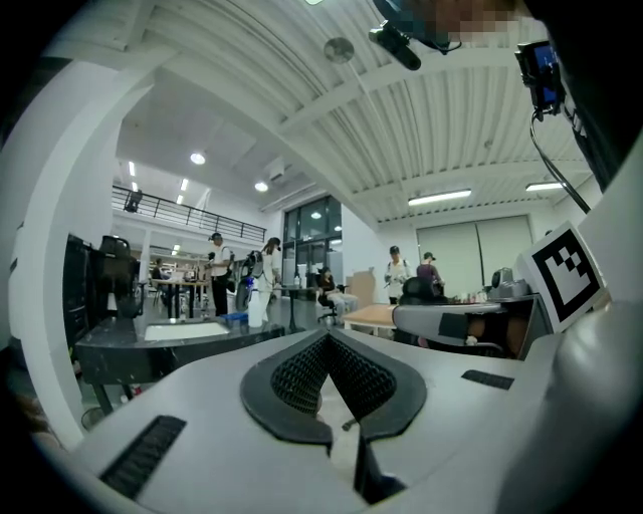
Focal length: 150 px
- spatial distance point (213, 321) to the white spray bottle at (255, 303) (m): 0.38
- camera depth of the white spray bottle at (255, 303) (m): 0.85
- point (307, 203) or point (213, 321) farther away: point (307, 203)
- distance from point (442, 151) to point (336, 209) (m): 4.69
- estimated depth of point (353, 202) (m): 2.95
